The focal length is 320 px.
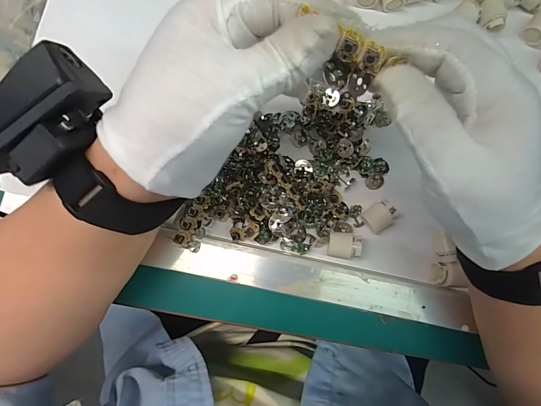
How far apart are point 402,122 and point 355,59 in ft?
0.119

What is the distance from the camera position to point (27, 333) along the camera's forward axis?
0.202 meters

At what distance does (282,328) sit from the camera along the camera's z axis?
35.7cm

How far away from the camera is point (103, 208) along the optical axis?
0.527 ft

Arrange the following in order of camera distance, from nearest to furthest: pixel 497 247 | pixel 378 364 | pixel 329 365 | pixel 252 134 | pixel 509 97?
pixel 509 97 < pixel 497 247 < pixel 252 134 < pixel 329 365 < pixel 378 364

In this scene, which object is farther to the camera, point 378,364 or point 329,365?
point 378,364

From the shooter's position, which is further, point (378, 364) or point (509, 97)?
point (378, 364)

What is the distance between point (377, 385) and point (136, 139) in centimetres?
29.9

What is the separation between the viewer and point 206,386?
0.225m

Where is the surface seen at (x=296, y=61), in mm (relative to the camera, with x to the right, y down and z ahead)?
(12, -62, 137)

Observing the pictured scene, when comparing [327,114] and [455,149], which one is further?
[327,114]

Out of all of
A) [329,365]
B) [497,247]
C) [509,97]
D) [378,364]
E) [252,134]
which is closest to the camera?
[509,97]

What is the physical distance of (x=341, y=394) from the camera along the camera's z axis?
251 millimetres

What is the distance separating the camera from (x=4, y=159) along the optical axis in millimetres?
152

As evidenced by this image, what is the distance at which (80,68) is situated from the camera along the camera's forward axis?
0.520ft

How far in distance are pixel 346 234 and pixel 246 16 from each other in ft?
0.555

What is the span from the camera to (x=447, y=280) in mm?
240

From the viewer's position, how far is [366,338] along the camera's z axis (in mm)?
329

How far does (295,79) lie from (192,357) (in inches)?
9.49

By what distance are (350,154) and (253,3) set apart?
14.8cm

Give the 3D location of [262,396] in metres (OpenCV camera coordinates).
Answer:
(-0.005, 0.140, 0.230)

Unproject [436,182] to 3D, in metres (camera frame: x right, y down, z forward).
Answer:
(0.075, -0.009, 0.136)

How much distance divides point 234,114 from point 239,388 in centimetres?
20.3
